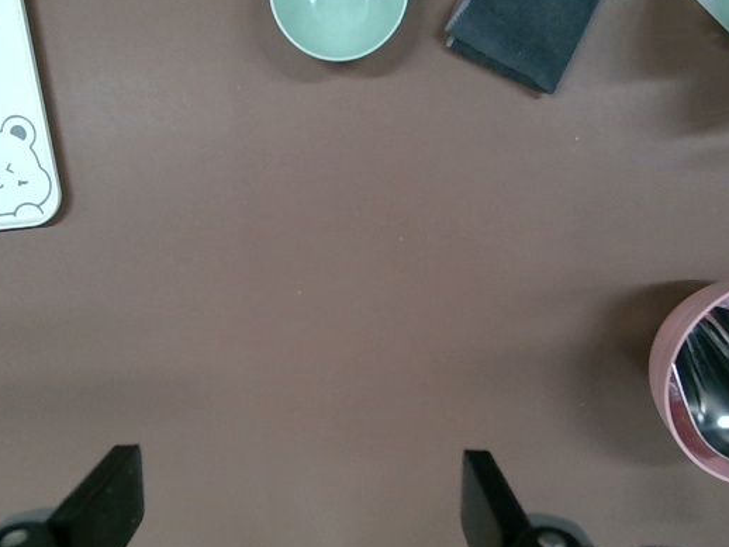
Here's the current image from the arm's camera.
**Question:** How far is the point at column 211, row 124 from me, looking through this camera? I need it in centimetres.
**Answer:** Roughly 52.9 centimeters

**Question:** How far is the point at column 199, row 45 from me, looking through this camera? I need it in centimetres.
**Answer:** Roughly 51.4 centimeters

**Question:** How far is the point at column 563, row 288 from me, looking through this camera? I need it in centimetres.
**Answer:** Roughly 56.1 centimeters

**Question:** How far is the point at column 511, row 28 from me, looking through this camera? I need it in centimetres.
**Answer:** Roughly 49.3 centimeters

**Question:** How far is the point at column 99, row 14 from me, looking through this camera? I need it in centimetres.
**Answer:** Roughly 50.9 centimeters

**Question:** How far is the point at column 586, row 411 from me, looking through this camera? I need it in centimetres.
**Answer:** Roughly 58.6 centimeters

